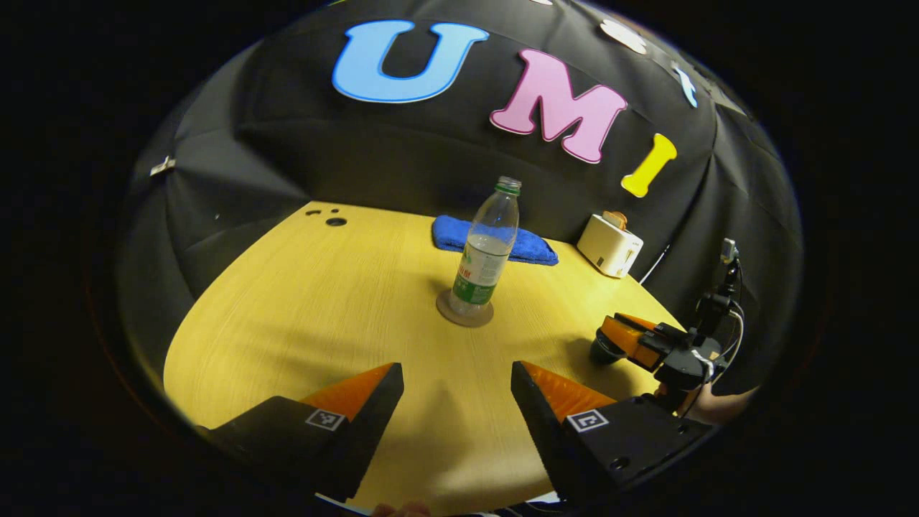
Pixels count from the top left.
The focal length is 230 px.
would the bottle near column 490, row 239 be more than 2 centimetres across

Yes

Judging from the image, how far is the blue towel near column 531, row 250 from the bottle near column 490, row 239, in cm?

A straight line from the blue towel near column 531, row 250 to the bottle near column 490, row 239 would be 33.3 centimetres long.

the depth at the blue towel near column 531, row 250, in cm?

From the lens, the blue towel near column 531, row 250 is about 57.9 centimetres away.

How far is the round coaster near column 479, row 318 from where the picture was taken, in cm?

Looking through the camera, the round coaster near column 479, row 318 is about 36.6 centimetres away.

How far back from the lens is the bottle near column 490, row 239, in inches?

Seen from the camera, the bottle near column 490, row 239 lies at a depth of 11.1 inches.

